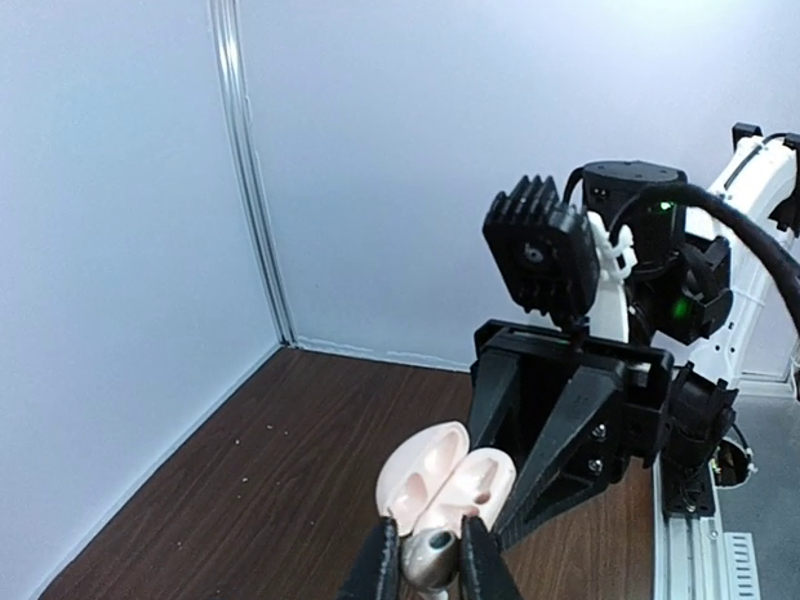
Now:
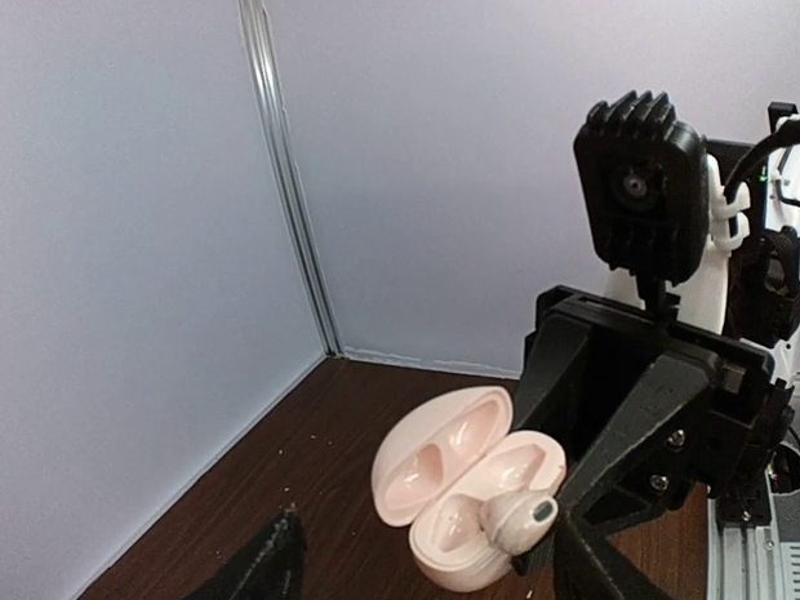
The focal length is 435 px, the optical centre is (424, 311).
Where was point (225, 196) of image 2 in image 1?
[185, 185]
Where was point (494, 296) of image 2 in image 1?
[448, 290]
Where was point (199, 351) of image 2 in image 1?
[157, 341]
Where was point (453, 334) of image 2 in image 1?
[407, 327]
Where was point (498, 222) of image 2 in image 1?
[455, 219]
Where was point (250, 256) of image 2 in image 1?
[209, 245]
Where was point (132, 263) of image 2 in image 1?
[92, 252]
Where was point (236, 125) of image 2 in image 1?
[199, 113]
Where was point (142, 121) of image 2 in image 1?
[106, 107]
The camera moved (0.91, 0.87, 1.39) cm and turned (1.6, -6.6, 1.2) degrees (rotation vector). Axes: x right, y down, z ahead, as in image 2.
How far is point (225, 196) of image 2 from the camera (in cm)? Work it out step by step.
In image 1: (185, 185)
Lens distortion: too large to triangulate
Estimated depth ≈ 67.5 cm
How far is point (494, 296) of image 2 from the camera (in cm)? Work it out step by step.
In image 1: (448, 290)
Lens distortion: small
Corrected for the turn = (448, 290) rotated by (-1.6, 6.6, -1.2) degrees = (498, 301)
Shift in y = 301 − 296 = 5 px, too small to triangulate
Estimated depth ≈ 72.4 cm
